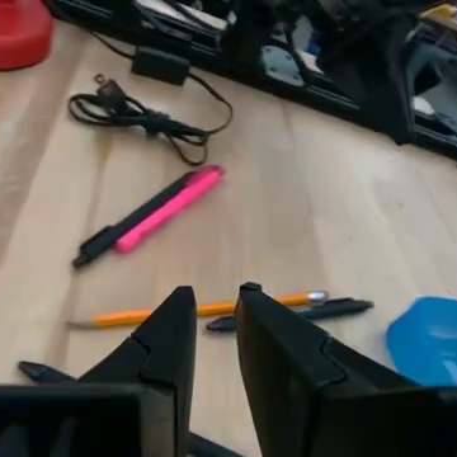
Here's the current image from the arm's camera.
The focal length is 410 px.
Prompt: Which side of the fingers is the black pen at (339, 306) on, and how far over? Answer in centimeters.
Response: The side offset from the fingertips to the black pen at (339, 306) works out to 11.0 cm to the right.

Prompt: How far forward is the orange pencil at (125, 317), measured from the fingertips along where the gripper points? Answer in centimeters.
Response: Along where the gripper points, the separation between its tips and the orange pencil at (125, 317) is 10.9 cm.

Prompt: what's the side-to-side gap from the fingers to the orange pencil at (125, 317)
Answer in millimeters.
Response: The left-right offset of the orange pencil at (125, 317) with respect to the end effector is 38 mm to the left.

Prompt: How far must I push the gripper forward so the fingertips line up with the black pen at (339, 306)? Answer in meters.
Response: In the gripper's forward direction, the gap from the tips to the black pen at (339, 306) measures 0.163 m.

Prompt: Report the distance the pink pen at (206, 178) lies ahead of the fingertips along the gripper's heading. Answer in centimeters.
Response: The pink pen at (206, 178) lies ahead of the gripper tips, along the gripper axis, by 23.6 cm.

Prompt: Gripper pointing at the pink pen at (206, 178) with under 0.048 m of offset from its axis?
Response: Yes

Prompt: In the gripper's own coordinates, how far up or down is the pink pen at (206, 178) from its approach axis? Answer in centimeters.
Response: In gripper coordinates, the vertical correction needed to align with the pink pen at (206, 178) is 2.2 cm down.

